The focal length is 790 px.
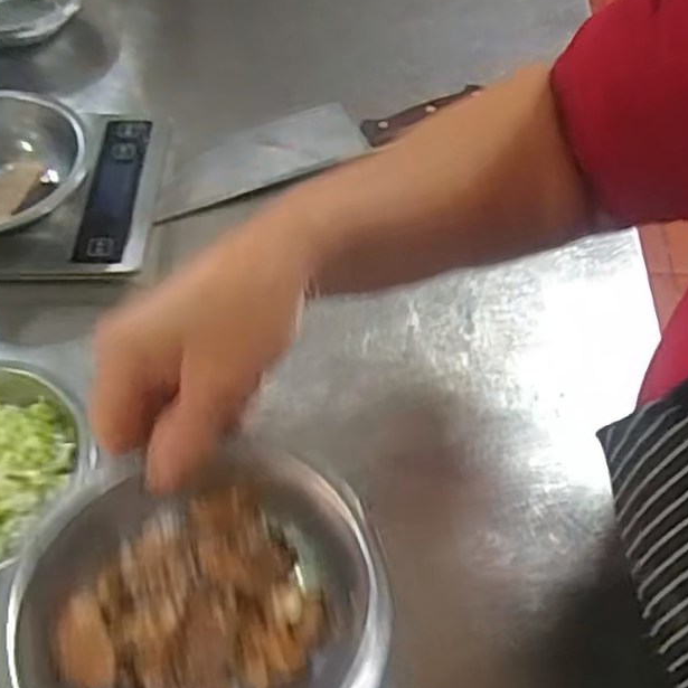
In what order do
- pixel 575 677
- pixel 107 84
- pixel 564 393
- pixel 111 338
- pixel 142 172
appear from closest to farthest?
pixel 111 338 < pixel 575 677 < pixel 564 393 < pixel 142 172 < pixel 107 84

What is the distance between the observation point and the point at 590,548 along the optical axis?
451mm

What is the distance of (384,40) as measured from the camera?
2.403 ft

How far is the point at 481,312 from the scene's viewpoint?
1.782 feet

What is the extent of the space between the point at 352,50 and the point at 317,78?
0.050 m

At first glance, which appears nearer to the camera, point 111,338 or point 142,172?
point 111,338

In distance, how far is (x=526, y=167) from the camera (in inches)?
14.46

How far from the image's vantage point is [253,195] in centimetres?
59.6

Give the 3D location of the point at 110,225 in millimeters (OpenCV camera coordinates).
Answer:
(-162, -84, 566)

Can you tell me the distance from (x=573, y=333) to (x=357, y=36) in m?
0.376

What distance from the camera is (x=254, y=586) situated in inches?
12.40

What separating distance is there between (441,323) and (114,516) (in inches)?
10.73

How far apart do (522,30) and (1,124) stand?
46.0 cm

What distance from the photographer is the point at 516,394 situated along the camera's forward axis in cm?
51.2

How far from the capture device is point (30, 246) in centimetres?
58.6

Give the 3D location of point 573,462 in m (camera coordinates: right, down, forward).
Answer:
(0.141, 0.072, 0.479)

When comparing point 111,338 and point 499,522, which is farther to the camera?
point 499,522

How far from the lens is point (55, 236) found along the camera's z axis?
590mm

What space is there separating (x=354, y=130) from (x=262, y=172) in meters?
0.085

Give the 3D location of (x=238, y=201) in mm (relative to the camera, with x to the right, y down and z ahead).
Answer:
(-78, -108, 597)

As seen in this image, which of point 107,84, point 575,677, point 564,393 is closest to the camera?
point 575,677

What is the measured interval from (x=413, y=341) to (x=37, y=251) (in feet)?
0.921

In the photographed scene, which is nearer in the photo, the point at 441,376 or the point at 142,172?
the point at 441,376
